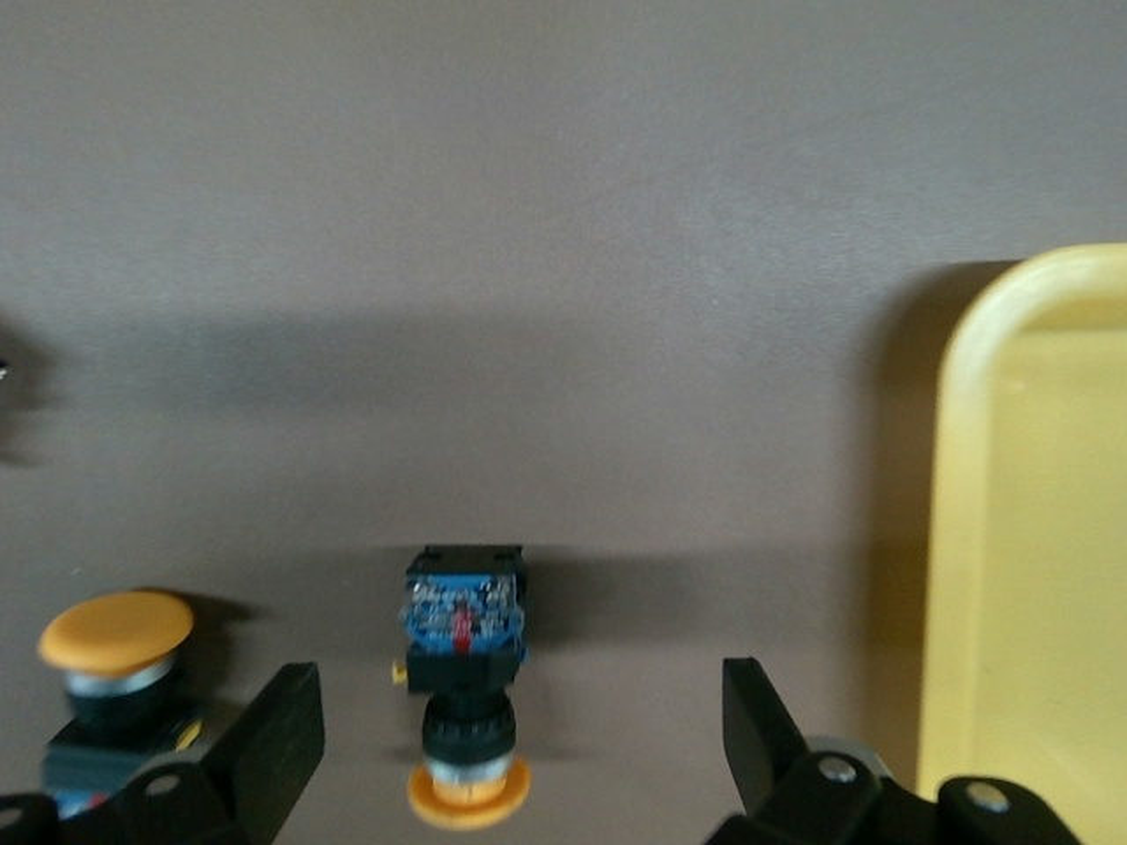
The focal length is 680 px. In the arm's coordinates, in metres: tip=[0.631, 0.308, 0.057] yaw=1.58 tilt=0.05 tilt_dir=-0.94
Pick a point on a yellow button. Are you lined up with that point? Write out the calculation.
Yellow button: at (111, 634)
Spot straight below the gripper: (540, 577)
Offset right in the image ≈ -0.129 m
Offset up in the image ≈ -0.009 m
Image right, in the arm's axes = (cos(yaw), sin(yaw)) = (cos(1.58), sin(1.58)) = (-0.009, 1.000)
Image up, in the arm's axes = (-sin(yaw), cos(yaw)) = (-1.000, -0.009)
Move = offset right × image right + offset up × image up = -0.129 × (-0.009, 1.000) + (-0.009) × (-1.000, -0.009) = (0.010, -0.129) m
New position = tip + move = (0.631, 0.308) + (0.010, -0.129) = (0.641, 0.179) m
Length of the move = √(0.010² + (-0.129)²) = 0.129 m
Lined up (within 0.02 m)? 0.129 ≥ 0.02, so no
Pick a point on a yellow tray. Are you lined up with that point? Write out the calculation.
Yellow tray: at (1027, 580)
Spot straight below the gripper: (540, 577)
Offset right in the image ≈ 0.161 m
Offset up in the image ≈ -0.001 m
Image right, in the arm's axes = (cos(yaw), sin(yaw)) = (cos(1.58), sin(1.58)) = (-0.009, 1.000)
Image up, in the arm's axes = (-sin(yaw), cos(yaw)) = (-1.000, -0.009)
Move = offset right × image right + offset up × image up = 0.161 × (-0.009, 1.000) + (-0.001) × (-1.000, -0.009) = (0.000, 0.161) m
New position = tip + move = (0.631, 0.308) + (0.000, 0.161) = (0.631, 0.469) m
Length of the move = √(0.000² + 0.161²) = 0.161 m
Lined up (within 0.02 m)? 0.161 ≥ 0.02, so no
